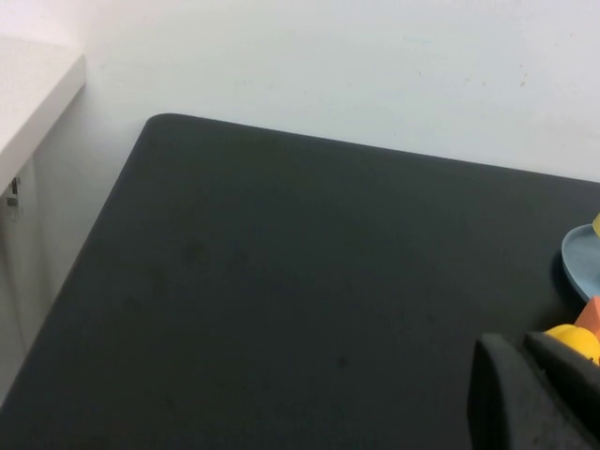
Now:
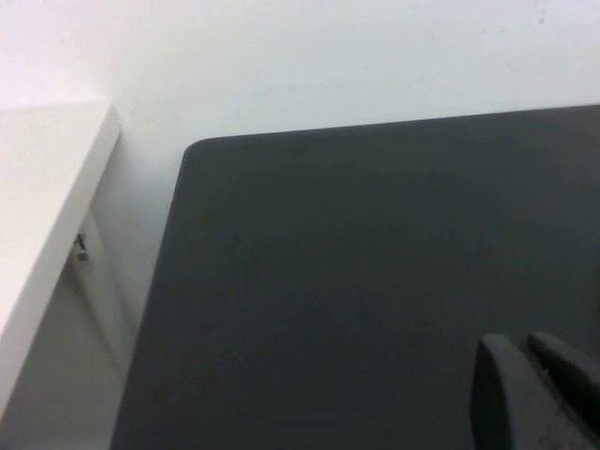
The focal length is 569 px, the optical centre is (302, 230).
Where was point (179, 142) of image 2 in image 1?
[142, 111]
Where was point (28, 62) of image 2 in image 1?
out of view
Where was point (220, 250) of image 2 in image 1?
[164, 229]
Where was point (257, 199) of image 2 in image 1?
[213, 186]
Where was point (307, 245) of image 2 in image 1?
[255, 244]
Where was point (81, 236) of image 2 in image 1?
[16, 180]
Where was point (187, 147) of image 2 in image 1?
[151, 117]
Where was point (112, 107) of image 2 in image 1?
[83, 57]
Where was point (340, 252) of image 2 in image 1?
[286, 259]
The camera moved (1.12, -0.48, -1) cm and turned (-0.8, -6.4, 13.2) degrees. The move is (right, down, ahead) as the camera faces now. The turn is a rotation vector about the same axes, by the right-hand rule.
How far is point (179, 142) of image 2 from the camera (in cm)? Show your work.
In image 1: (142, 111)
Lens distortion: small
Without the rotation = (142, 111) rotated by (0.8, 6.4, -13.2) degrees = (185, 138)
Parallax in x = 185 − 179 = 6 px, too small to triangulate
Estimated depth ≈ 65.9 cm
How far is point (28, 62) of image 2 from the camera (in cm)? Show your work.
In image 1: out of view, so can't triangulate
Estimated depth ≈ 61.5 cm
